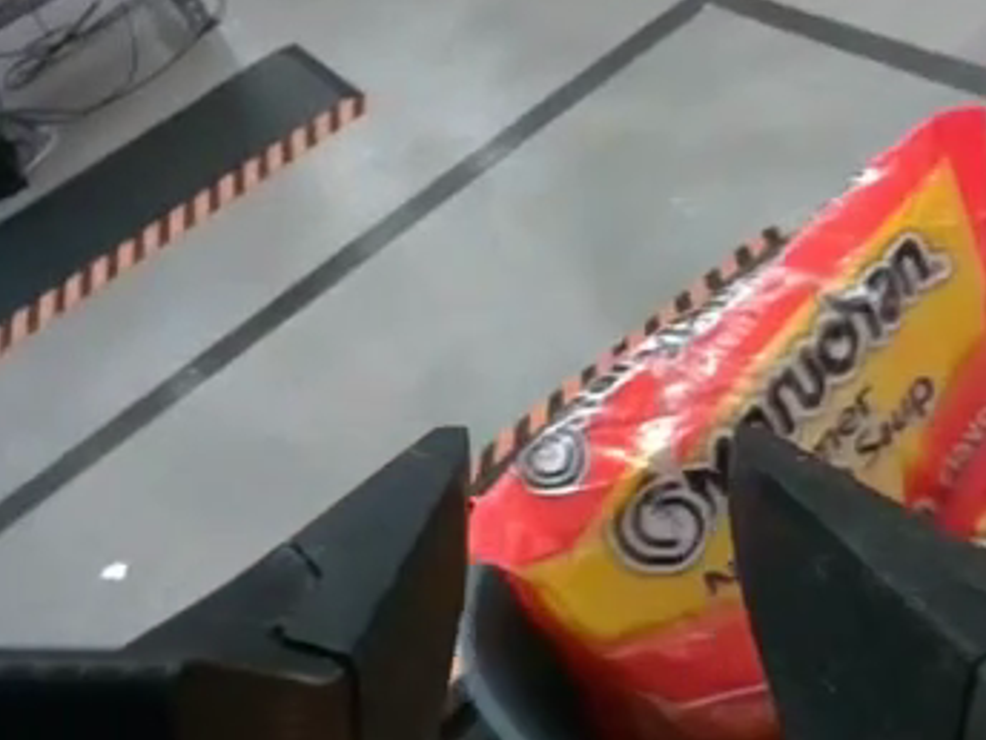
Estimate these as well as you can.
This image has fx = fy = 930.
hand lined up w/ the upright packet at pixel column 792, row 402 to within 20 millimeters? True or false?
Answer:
false
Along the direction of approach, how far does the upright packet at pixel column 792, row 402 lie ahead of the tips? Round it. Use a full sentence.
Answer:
The fingertips would draw even with the upright packet at pixel column 792, row 402 after a forward move of 6 centimeters.
